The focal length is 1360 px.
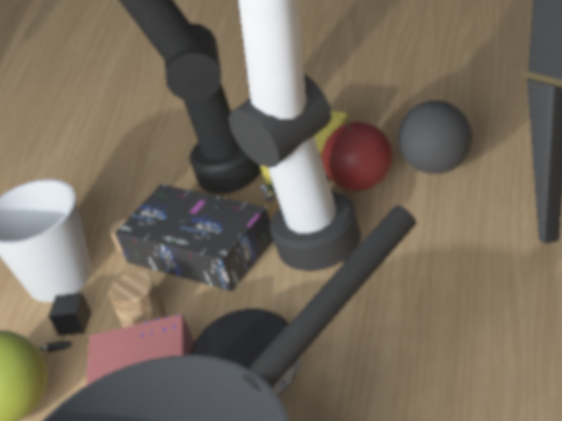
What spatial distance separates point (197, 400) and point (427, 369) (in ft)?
0.617

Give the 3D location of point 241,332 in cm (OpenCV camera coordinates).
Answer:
(-3.2, 9.9, 111.0)

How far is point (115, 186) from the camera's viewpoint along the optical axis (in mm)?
1372

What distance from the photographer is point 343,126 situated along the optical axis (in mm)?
1250

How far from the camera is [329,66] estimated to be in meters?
1.443

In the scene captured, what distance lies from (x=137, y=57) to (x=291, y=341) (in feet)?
2.209

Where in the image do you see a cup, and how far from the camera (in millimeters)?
(46, 254), 1213 millimeters

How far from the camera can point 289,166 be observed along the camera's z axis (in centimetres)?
114.0

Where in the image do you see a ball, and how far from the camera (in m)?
[435, 137], 1.211 m

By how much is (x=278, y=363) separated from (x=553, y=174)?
0.767 feet

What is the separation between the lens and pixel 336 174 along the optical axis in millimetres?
1239

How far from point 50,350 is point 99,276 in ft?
0.324

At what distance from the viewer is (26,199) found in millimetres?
1269

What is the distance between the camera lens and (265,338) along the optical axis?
109.8 cm

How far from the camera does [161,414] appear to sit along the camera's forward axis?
1.023 metres

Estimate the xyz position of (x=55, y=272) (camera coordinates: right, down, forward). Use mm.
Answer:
(-202, 55, 1232)
